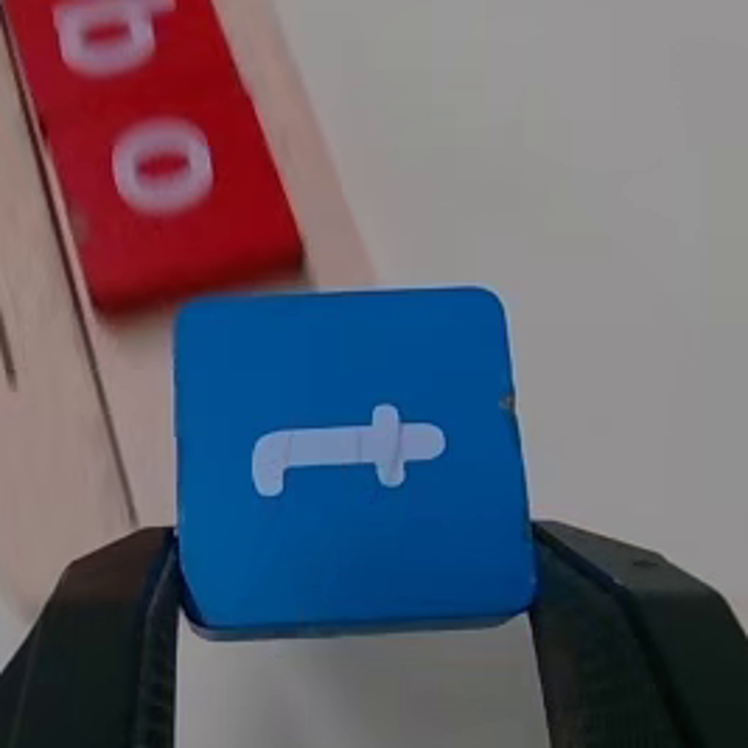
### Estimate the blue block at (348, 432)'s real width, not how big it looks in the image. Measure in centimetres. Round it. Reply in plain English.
Side to side, the width of the blue block at (348, 432) is about 3 centimetres.

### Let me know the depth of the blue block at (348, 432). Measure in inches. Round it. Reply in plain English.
Seen from the camera, the blue block at (348, 432) lies at a depth of 4 inches.

